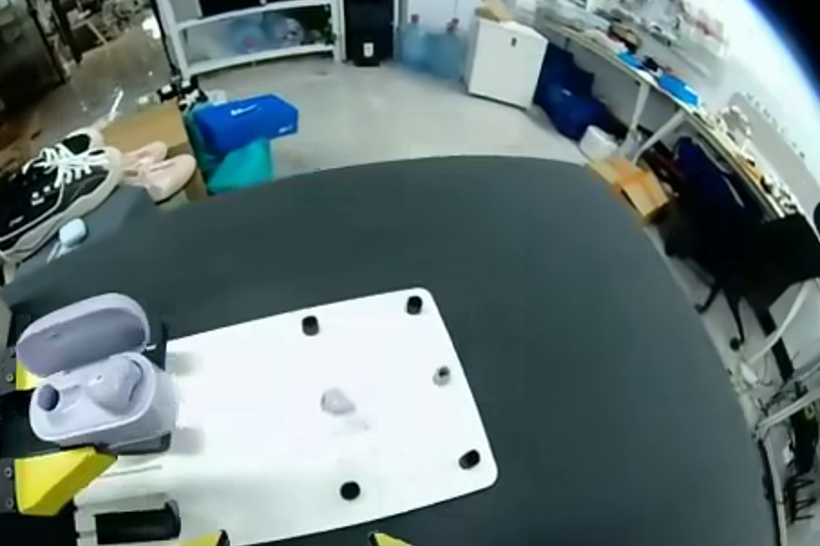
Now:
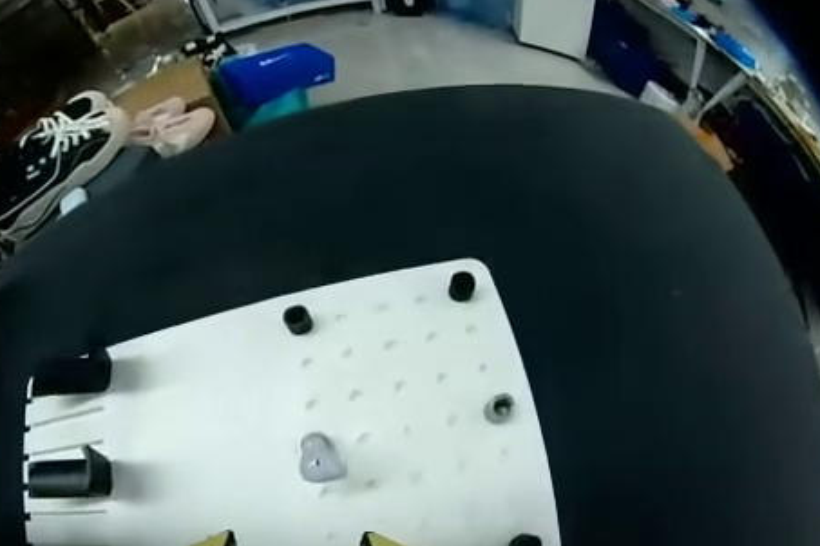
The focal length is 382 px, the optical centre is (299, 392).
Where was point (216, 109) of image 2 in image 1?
[192, 156]
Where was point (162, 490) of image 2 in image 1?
[205, 446]
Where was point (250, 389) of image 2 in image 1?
[276, 370]
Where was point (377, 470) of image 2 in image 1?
[368, 418]
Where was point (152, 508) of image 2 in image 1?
[197, 460]
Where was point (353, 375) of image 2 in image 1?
[346, 359]
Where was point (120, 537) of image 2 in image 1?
[172, 485]
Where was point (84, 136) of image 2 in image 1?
[85, 171]
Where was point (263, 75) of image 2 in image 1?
[233, 124]
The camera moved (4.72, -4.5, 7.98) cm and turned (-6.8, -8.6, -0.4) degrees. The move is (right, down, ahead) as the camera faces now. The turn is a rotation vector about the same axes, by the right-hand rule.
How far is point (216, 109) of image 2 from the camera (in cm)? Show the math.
In image 1: (192, 156)
Lens distortion: too large to triangulate
Estimated depth ~ 77.5 cm
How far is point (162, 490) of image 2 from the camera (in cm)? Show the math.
In image 1: (205, 446)
Lens distortion: too large to triangulate
Estimated depth ~ 17.8 cm
